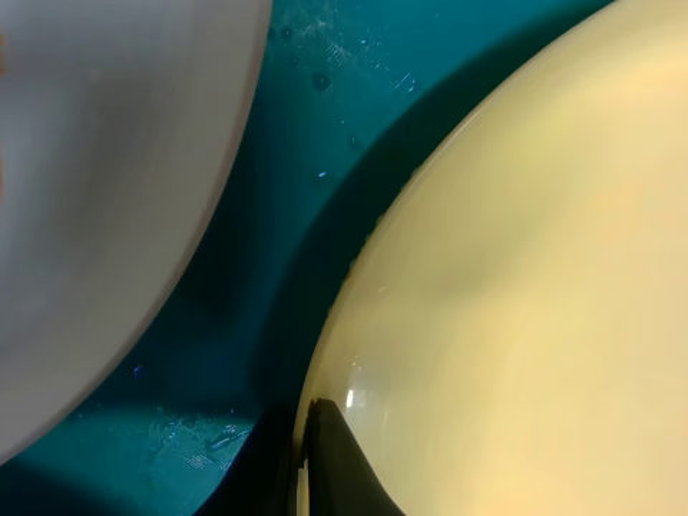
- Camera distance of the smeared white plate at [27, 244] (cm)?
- about 7 cm
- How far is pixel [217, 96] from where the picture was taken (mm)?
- about 71 mm
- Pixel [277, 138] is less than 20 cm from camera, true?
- yes
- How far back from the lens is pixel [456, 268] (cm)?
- about 10 cm
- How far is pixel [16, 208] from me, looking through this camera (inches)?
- about 3 in
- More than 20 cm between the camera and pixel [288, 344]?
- no
